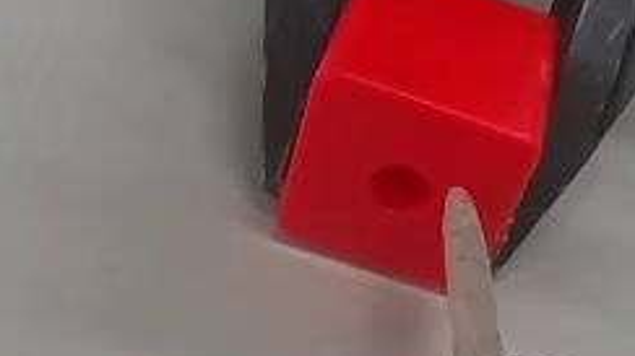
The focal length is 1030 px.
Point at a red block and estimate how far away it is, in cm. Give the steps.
Pixel: (435, 74)
Edge pixels: (311, 88), (531, 167)
Span in pixels = sqrt((531 - 311)^2 + (167 - 88)^2) = 234 px
Real span: about 2.8 cm
Distance = focal length * real span / span in pixels = 1030 * 2.8 / 234 = 12.3 cm
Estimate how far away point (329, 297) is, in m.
0.135
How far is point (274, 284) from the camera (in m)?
0.134
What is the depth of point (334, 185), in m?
0.131
